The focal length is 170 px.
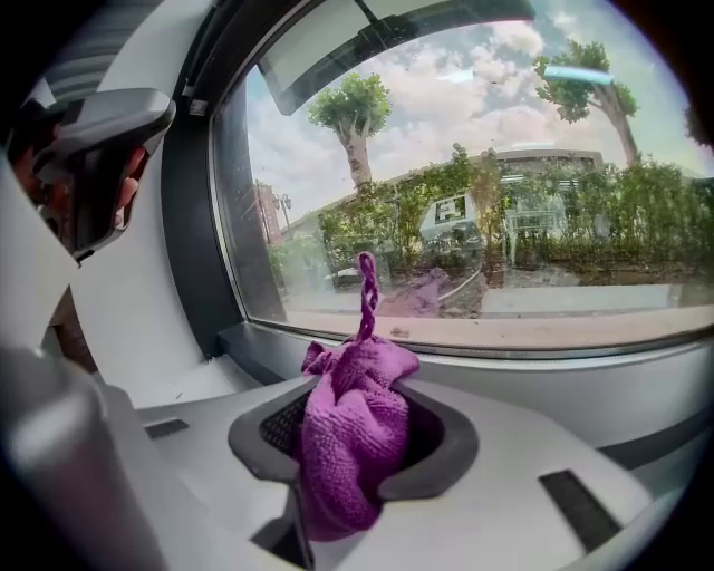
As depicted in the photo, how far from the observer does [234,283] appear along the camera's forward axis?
13.60 inches

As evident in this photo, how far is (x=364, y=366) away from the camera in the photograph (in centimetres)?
8.9

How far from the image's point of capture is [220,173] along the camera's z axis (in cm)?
28.7

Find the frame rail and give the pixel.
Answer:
(558,350)

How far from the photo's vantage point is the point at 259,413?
5.5cm

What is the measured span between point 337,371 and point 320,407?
0.02 m

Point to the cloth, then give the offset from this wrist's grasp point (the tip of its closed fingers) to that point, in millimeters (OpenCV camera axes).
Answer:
(346, 441), offset (2, 13, -48)

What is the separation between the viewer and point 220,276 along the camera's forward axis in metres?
0.32

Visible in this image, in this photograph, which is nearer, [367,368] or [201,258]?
[367,368]

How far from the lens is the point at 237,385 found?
0.22 m

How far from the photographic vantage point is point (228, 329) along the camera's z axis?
0.33 m

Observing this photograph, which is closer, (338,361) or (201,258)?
(338,361)

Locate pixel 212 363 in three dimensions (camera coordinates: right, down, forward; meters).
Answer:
(-0.318, 0.159, 0.285)

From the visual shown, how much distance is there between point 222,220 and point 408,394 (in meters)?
0.47

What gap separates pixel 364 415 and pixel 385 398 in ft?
0.04

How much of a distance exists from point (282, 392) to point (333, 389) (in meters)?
0.03

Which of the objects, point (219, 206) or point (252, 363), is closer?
point (252, 363)

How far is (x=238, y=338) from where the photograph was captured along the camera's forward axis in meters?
0.28

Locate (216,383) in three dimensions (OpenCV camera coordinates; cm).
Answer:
(-25.3, 16.7, 22.8)
